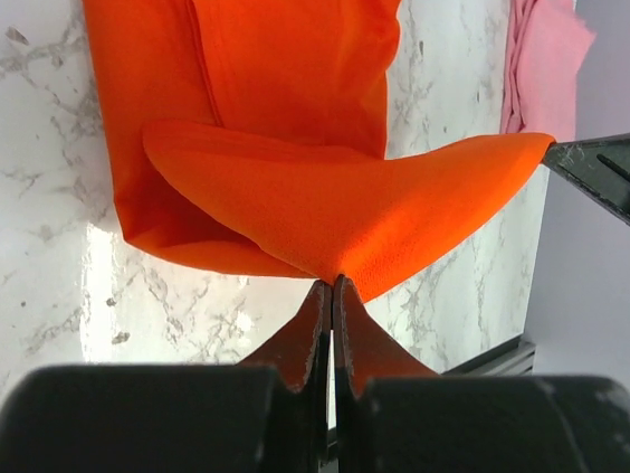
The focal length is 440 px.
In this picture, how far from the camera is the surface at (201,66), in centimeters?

27.0 cm or so.

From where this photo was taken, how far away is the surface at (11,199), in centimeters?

22.8 cm.

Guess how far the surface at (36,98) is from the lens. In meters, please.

Estimated at 0.227 m.

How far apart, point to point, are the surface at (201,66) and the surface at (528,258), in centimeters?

63.4 cm

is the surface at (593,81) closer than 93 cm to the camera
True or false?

true

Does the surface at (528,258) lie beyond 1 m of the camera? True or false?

false

